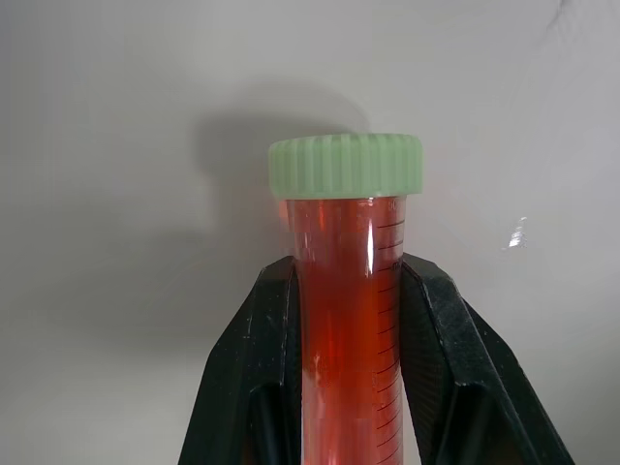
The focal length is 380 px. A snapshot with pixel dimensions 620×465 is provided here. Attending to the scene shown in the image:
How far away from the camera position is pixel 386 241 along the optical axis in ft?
0.27

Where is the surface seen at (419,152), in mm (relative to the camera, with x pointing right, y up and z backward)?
(25, 19, -88)

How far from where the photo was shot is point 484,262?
115 mm

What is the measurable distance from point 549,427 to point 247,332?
49 millimetres

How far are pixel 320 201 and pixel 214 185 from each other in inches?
1.46

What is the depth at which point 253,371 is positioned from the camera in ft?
0.20

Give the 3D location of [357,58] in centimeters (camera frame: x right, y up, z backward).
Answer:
(1.3, 4.7, -10.1)

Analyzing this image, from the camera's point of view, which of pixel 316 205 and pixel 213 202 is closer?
pixel 316 205

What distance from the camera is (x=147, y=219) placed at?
10.3cm

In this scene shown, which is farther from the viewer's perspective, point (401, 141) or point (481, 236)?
point (481, 236)

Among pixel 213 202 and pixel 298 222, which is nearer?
pixel 298 222

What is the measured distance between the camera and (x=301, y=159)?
3.00 inches

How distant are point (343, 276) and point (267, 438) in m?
0.03

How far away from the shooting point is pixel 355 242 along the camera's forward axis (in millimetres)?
79

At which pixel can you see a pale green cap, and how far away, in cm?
(346, 167), 7.5 cm

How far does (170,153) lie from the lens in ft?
0.33

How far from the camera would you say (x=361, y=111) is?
0.10 meters
